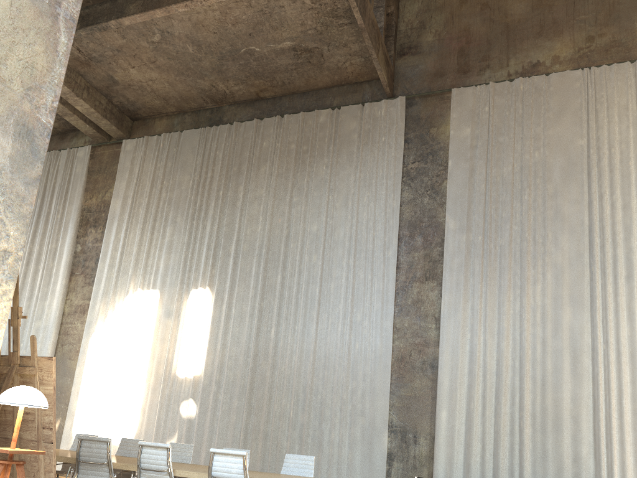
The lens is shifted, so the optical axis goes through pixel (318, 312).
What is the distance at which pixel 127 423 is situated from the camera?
40.1 feet

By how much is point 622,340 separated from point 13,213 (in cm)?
903

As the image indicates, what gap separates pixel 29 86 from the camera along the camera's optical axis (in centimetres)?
340

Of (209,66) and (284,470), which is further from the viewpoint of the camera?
(209,66)

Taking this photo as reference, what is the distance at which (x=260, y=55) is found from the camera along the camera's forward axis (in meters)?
12.0

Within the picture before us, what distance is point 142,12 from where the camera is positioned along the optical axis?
409 inches

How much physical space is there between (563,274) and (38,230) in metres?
13.2

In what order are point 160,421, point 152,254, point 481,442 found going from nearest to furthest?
point 481,442, point 160,421, point 152,254

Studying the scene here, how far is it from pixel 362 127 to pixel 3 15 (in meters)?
9.50

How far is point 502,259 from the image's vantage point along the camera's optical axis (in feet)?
33.2

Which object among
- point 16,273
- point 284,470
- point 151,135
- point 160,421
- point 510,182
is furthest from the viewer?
point 151,135

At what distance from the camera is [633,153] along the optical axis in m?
9.84

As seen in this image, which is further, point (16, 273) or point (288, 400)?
point (288, 400)

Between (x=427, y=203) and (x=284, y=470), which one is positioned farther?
(x=427, y=203)

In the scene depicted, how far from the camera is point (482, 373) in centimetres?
977

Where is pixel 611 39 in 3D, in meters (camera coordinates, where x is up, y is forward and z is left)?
(5.34, 10.68, -5.72)

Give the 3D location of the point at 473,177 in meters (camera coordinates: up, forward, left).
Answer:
(2.69, 10.83, -3.07)

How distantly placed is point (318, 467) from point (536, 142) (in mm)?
7481

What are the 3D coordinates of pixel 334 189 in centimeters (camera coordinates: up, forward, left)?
(268, 1186, -36)

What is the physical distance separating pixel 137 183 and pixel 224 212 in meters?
2.83

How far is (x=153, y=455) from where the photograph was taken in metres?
5.79

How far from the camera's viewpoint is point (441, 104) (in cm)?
1167

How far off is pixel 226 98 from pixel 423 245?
21.3ft
